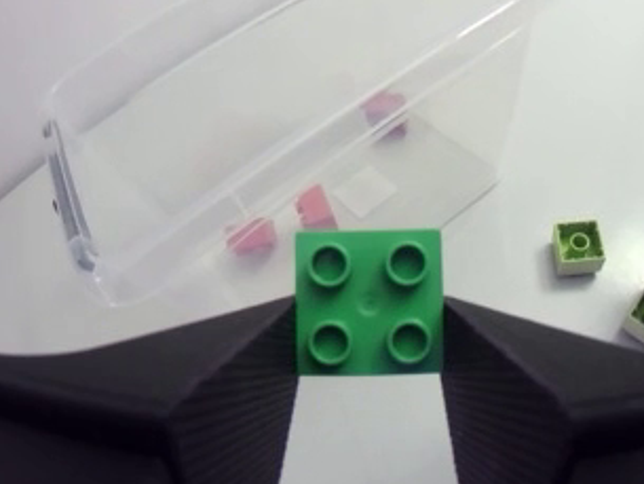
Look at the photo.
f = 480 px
What gripper opening do I need for the green brick? A rough figure will do.
About 3 centimeters across.

How far away does the green brick sit from the point where this was shot? A rough figure will do.
I'd estimate 10 centimeters.

